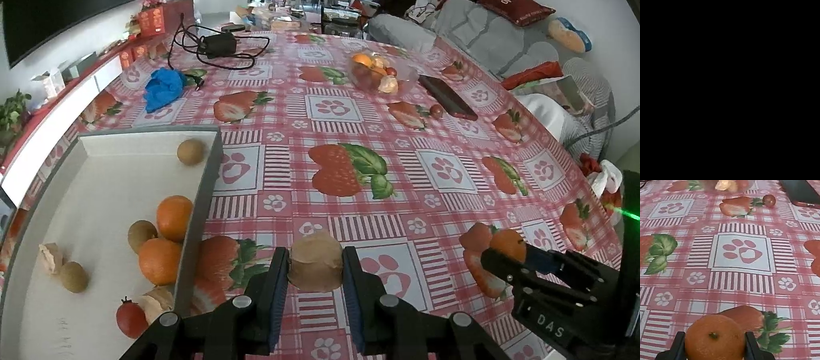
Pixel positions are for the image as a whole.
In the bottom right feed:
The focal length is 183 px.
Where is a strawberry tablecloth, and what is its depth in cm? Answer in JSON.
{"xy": [743, 252], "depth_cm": 21.4}
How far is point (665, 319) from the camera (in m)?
0.166
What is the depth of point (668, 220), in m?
0.277
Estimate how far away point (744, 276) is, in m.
0.192
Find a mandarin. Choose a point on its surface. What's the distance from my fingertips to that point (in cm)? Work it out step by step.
Where the fingertips would meet: pixel (716, 339), depth ≈ 12.9 cm
Mandarin: pixel (714, 343), depth ≈ 9.6 cm
Ahead = object depth - fingertip depth = 9.6 - 12.9 = -3.3 cm
Right of the fingertips ≈ -0.1 cm
Down from the fingertips ≈ -0.7 cm
Total distance = √(ahead² + right² + down²) = √((-3.3)² + (-0.1)² + (-0.7)²) = 3.4 cm
